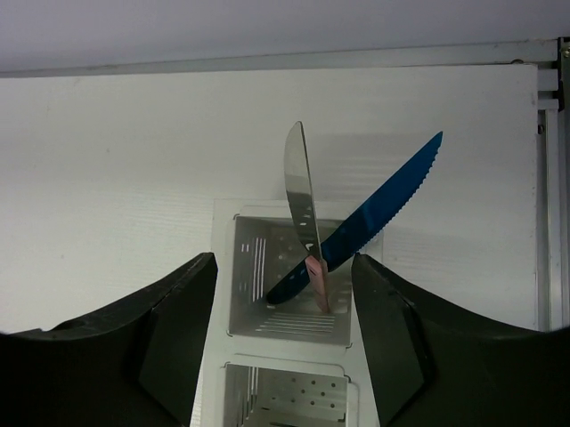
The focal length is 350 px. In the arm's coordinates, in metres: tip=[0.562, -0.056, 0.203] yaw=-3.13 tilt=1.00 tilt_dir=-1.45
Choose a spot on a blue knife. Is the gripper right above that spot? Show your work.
Blue knife: pixel (365, 222)
Going straight down, the gripper lands at: (301, 260)
Offset right in the picture: about 0.037 m
Offset up in the picture: about 0.020 m
Picture right, in the arm's axes = (cos(yaw), sin(yaw)) = (cos(-3.13), sin(-3.13)) = (-1.000, -0.012)
Picture up, in the arm's axes = (-sin(yaw), cos(yaw)) = (0.012, -1.000)
Move = offset right * picture right + offset up * picture up = 0.037 * (-1.000, -0.012) + 0.020 * (0.012, -1.000) = (-0.037, -0.020) m
New position = tip + move = (0.562, -0.056) + (-0.037, -0.020) = (0.525, -0.076) m
Length of the move = sqrt((-0.037)^2 + (-0.020)^2) = 0.042 m
Lined up (within 0.02 m)? 0.042 >= 0.02, so no
